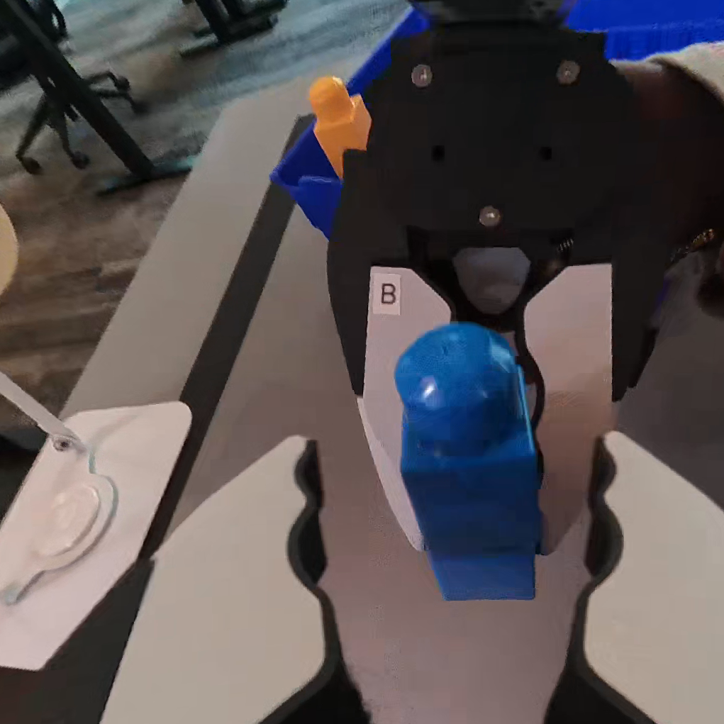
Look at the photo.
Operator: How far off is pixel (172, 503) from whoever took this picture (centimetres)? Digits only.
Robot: 46.0
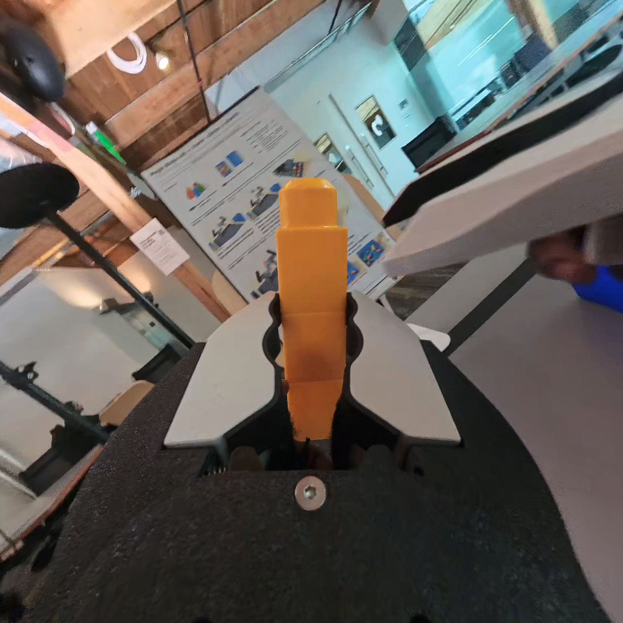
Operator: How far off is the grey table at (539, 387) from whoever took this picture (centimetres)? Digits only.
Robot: 32.4
